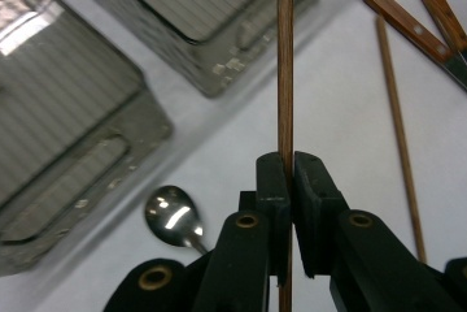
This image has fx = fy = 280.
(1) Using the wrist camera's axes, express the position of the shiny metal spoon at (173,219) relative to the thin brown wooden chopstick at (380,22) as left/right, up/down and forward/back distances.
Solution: 0.178 m to the left, 0.173 m down, 0.053 m back.
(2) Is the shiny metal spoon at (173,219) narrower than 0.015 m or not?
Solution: No.
